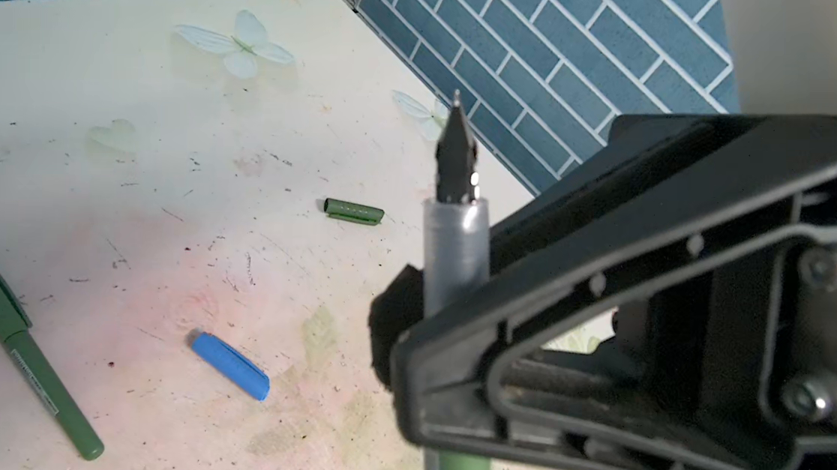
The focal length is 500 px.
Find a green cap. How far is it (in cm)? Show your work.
Position in the image: (352, 211)
Edge pixels: (323, 206), (383, 219)
Span in the image = sqrt((383 - 323)**2 + (219 - 206)**2) = 61 px
Physical span ~ 5.8 cm
Distance = focal length * physical span / span in the image = 500 * 5.8 / 61 = 47.5 cm
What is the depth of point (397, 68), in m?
0.68
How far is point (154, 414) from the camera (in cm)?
31.0
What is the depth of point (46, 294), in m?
0.32
